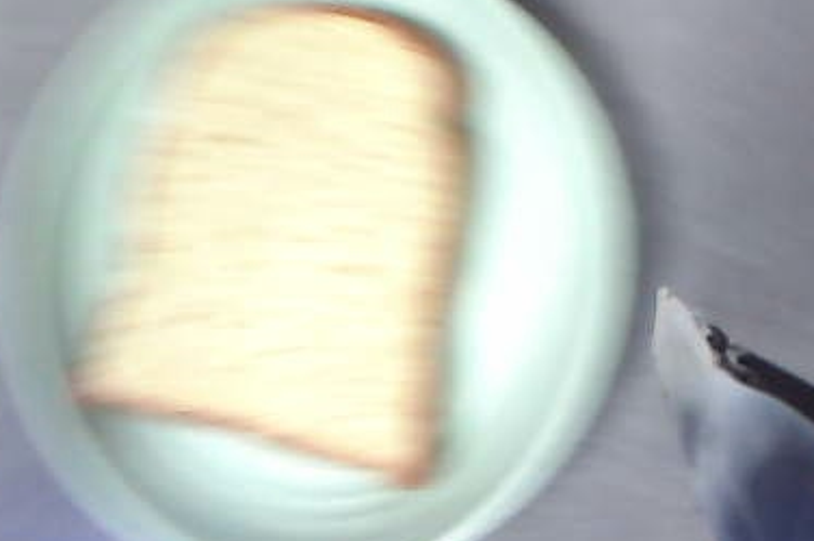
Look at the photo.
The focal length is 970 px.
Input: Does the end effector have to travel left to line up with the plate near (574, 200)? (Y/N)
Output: N
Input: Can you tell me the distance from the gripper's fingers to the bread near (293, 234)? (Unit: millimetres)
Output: 166
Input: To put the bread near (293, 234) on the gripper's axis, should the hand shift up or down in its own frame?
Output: down
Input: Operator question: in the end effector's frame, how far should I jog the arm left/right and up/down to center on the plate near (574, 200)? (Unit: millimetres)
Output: 69 right, 40 down
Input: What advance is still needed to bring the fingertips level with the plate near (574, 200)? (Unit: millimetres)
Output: 137
